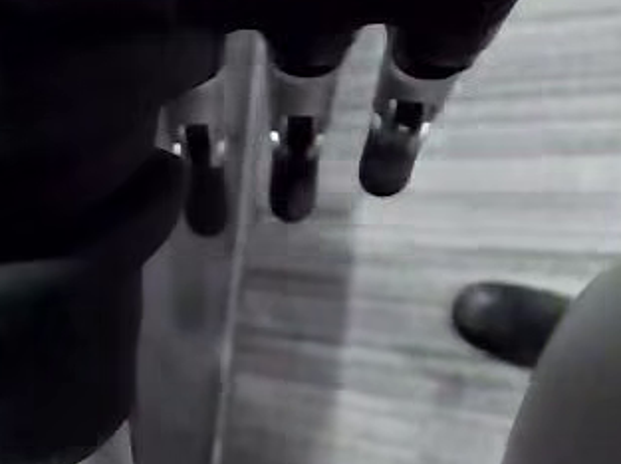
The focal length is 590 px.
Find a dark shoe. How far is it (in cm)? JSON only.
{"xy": [510, 322], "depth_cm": 54.1}
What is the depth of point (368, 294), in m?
0.614
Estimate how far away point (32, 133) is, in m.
0.049
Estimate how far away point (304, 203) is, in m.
0.172
